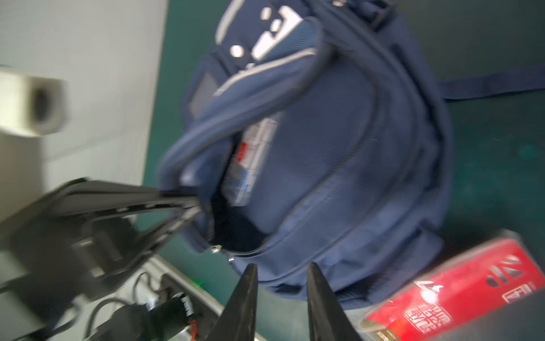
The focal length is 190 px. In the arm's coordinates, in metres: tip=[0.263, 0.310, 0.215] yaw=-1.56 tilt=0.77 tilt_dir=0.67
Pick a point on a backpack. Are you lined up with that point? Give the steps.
Backpack: at (311, 154)
Where the gripper would land, going straight down: (328, 237)
Error right in the picture ≈ -0.014 m
Error up in the picture ≈ 0.077 m
Picture right, in the arm's axes = (cos(yaw), sin(yaw)) = (cos(-1.56), sin(-1.56)) = (0.011, -1.000)
Picture up, in the arm's axes = (-sin(yaw), cos(yaw)) = (1.000, 0.011)
Move = error right * picture right + error up * picture up = -0.014 * (0.011, -1.000) + 0.077 * (1.000, 0.011) = (0.077, 0.015) m
Target = tip + move = (0.263, 0.310) + (0.077, 0.015) = (0.340, 0.325) m
Distance to move = sqrt(0.077^2 + 0.015^2) = 0.078 m
Lined up (within 0.02 m)? 0.078 >= 0.02, so no
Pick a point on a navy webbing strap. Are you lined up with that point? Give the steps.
Navy webbing strap: at (458, 91)
Where the gripper would land, going straight down: (328, 237)
Error right in the picture ≈ 0.127 m
Error up in the picture ≈ 0.149 m
Picture right, in the arm's axes = (cos(yaw), sin(yaw)) = (cos(-1.56), sin(-1.56)) = (0.011, -1.000)
Picture up, in the arm's axes = (-sin(yaw), cos(yaw)) = (1.000, 0.011)
Move = error right * picture right + error up * picture up = 0.127 * (0.011, -1.000) + 0.149 * (1.000, 0.011) = (0.150, -0.125) m
Target = tip + move = (0.263, 0.310) + (0.150, -0.125) = (0.413, 0.185) m
Distance to move = sqrt(0.150^2 + (-0.125)^2) = 0.195 m
Lined up (within 0.02 m)? 0.195 >= 0.02, so no
